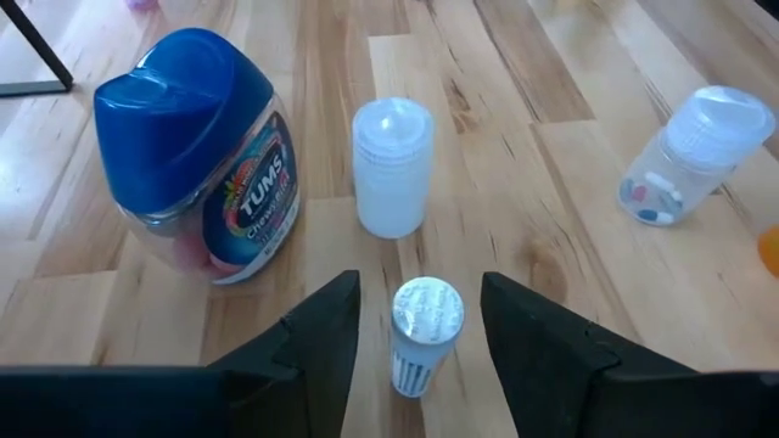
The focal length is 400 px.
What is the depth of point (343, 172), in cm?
21.8
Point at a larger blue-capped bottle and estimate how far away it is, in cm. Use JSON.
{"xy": [199, 152], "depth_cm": 11.9}
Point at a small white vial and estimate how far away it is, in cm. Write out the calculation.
Location: (393, 127)
Opposite edges: (353, 167), (431, 167)
Size in pixels = 431 - 353 = 78 px
Real size: about 3.2 cm
Depth = focal length * real size / size in pixels = 400 * 3.2 / 78 = 16.4 cm
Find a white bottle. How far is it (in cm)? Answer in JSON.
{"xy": [721, 127], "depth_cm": 15.6}
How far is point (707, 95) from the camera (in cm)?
16.0
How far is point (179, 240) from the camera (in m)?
0.135
